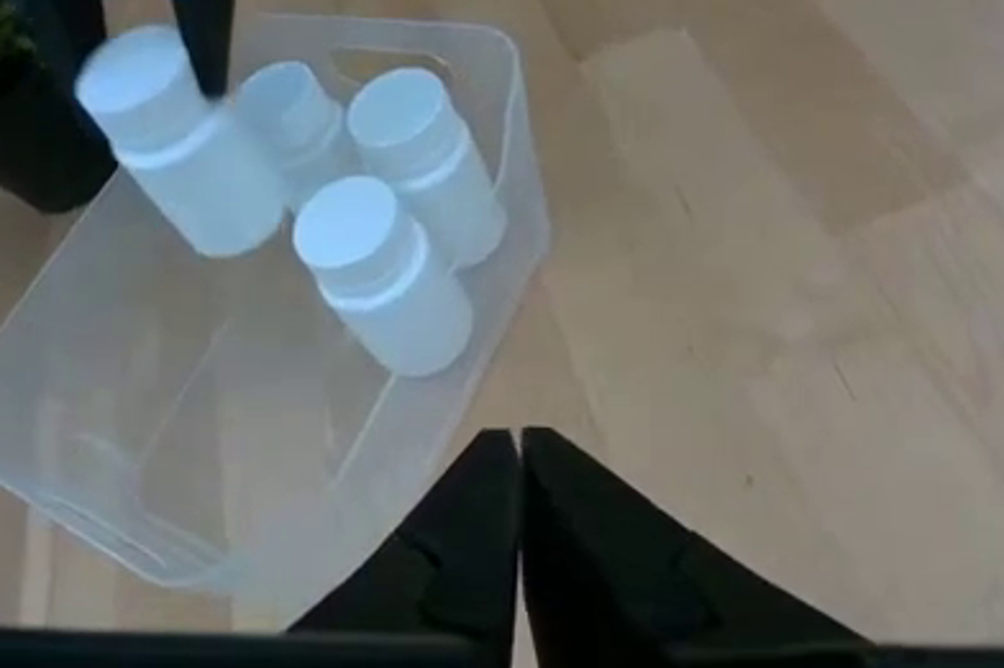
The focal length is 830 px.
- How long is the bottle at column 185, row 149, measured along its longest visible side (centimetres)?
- 7.7 cm
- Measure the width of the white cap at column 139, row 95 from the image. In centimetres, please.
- 3.1 cm
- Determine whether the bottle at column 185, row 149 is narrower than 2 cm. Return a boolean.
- false
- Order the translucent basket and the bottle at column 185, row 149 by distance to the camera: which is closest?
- the bottle
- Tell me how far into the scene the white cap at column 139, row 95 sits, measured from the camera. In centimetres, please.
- 23.5 cm
